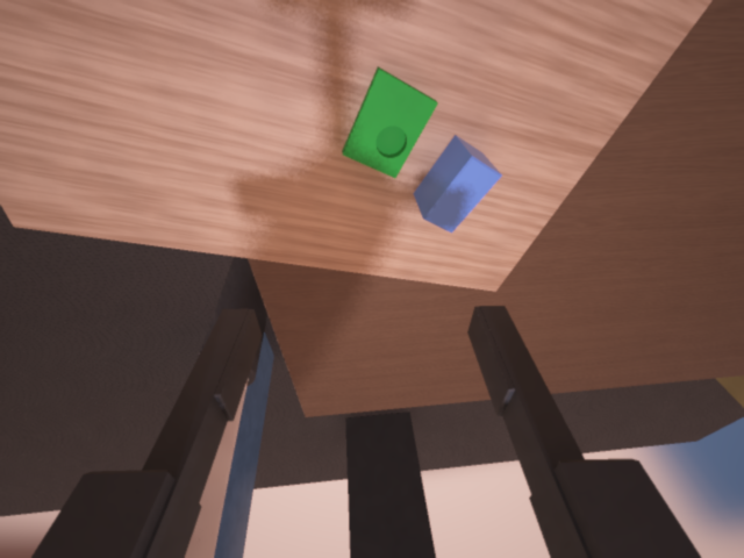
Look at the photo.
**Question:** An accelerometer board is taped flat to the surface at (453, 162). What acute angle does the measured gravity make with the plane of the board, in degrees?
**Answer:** 0

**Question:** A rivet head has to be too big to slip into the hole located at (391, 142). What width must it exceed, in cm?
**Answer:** 3

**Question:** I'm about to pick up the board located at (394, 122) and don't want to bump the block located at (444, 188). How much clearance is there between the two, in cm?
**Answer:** 3

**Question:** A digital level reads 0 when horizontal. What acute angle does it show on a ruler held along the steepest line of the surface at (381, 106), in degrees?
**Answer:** 0

